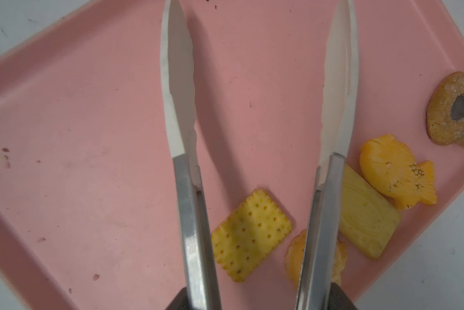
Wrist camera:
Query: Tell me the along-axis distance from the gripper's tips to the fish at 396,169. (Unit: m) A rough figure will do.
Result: ~0.10 meters.
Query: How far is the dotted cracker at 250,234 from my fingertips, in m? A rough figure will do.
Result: ~0.07 meters.
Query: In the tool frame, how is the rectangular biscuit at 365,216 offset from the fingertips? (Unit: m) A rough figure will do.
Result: 0.09 meters right, 0.02 meters down and 0.08 meters forward.
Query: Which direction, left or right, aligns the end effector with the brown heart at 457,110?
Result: Right.
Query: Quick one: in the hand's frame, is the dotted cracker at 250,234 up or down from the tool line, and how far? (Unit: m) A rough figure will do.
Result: 0.03 meters down.
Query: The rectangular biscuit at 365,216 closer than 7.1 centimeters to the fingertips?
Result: No.
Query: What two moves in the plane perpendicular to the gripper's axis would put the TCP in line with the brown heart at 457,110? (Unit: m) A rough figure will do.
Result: 0.20 meters right and 0.04 meters up.
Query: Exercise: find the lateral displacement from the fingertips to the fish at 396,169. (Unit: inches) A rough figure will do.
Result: 5 inches right.
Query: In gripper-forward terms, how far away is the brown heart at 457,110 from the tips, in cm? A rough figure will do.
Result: ~15 centimeters.
